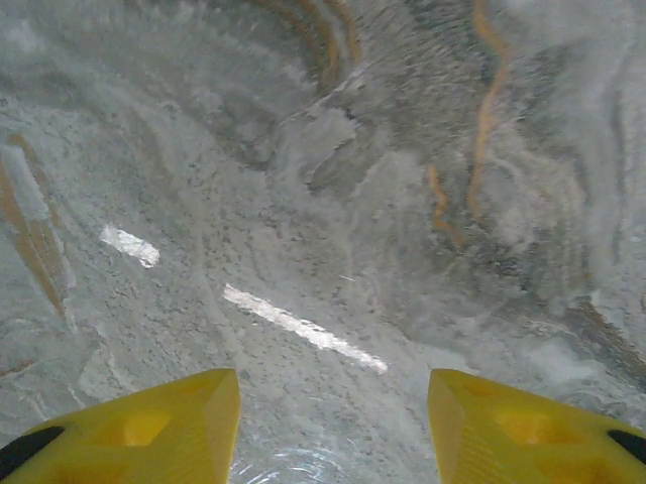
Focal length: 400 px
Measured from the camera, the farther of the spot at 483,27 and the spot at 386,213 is the spot at 386,213.
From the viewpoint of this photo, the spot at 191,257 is 113 mm away.
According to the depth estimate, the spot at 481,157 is 110 mm from the camera.
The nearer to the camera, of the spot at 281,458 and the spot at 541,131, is the spot at 541,131.
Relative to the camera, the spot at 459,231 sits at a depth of 120 mm.
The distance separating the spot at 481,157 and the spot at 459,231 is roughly 23 mm.
